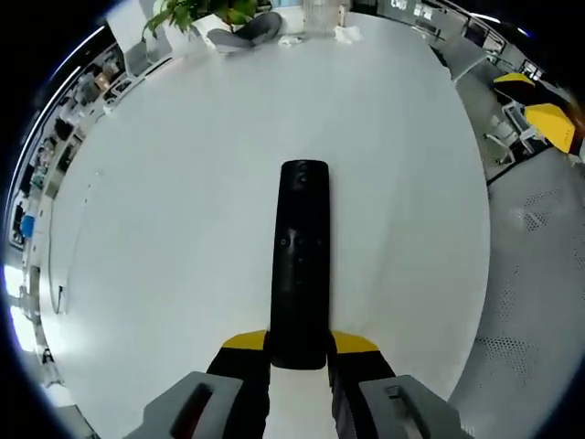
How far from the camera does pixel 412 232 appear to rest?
0.452ft

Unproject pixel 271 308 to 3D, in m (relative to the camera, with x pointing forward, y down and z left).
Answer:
(0.113, 0.045, 0.019)

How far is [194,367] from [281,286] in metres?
0.111

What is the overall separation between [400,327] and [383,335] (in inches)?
0.58

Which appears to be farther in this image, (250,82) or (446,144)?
(250,82)

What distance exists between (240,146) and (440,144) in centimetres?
22.1

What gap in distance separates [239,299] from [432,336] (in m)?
0.155

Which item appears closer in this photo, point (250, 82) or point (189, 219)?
point (189, 219)

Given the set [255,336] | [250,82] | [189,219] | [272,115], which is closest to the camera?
[255,336]

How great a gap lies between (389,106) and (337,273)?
0.683 feet

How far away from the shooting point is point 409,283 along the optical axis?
127mm

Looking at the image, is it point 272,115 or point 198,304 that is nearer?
point 198,304

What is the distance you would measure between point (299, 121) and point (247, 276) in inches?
6.20

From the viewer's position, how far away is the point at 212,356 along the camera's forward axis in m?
0.118

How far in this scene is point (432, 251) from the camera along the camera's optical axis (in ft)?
0.434

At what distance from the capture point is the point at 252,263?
137 millimetres

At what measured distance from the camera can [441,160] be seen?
157 mm

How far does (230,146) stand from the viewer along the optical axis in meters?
0.169

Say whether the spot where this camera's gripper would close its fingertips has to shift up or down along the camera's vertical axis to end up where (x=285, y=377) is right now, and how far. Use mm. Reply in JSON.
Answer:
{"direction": "down", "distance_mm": 52}

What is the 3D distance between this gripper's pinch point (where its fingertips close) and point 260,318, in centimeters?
2.9

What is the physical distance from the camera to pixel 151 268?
139mm

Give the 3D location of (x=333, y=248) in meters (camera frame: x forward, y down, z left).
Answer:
(0.138, 0.009, -0.022)

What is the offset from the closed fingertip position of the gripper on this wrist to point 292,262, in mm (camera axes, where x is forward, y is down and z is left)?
(-10, -35, 3)

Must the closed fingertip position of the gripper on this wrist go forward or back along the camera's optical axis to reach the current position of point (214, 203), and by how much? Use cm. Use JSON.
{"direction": "forward", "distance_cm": 2.8}

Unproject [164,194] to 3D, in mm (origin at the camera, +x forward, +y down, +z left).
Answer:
(160, -43, 145)

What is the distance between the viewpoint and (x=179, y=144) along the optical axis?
7.03 inches

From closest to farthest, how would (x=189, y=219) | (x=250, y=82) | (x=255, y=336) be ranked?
1. (x=255, y=336)
2. (x=189, y=219)
3. (x=250, y=82)
